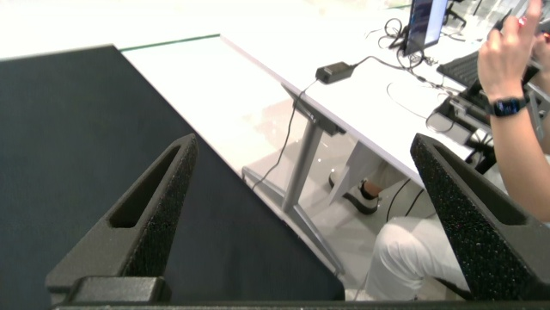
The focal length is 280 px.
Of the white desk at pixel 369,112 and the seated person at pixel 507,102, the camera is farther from the white desk.
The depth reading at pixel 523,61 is forty-five centimetres.
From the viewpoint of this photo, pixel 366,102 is seventy-one centimetres away.
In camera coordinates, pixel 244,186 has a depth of forty-seven centimetres.
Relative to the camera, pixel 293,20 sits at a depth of one hundred one centimetres.
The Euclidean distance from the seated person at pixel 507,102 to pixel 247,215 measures forty-seven centimetres.
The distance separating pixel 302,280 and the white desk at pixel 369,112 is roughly forty-five centimetres.
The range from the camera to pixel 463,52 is one hundred eight centimetres.
